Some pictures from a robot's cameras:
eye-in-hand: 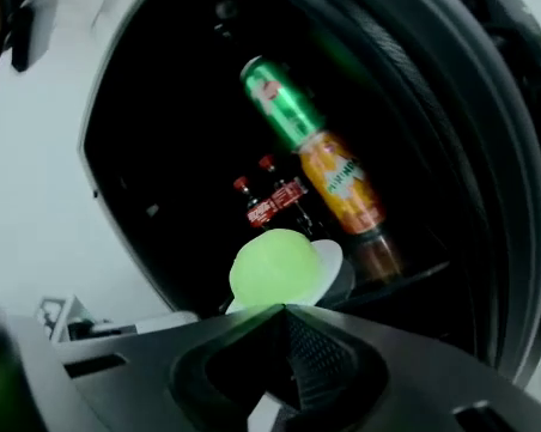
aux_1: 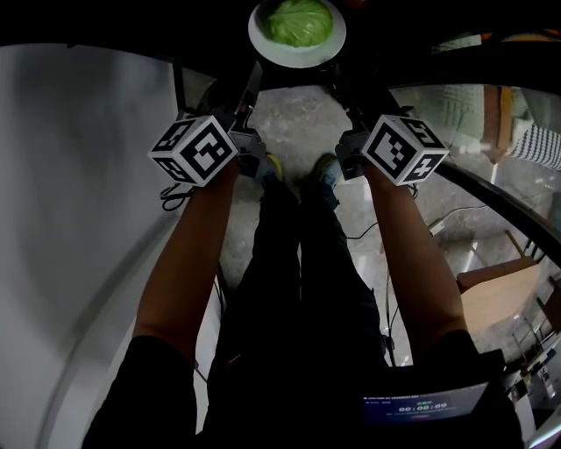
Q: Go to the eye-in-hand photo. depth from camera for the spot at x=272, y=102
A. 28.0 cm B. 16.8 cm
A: B.
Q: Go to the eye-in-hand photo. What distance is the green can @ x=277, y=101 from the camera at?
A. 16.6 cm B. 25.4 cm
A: A.
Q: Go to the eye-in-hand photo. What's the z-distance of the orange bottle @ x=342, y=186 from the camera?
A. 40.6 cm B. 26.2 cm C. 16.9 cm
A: C.
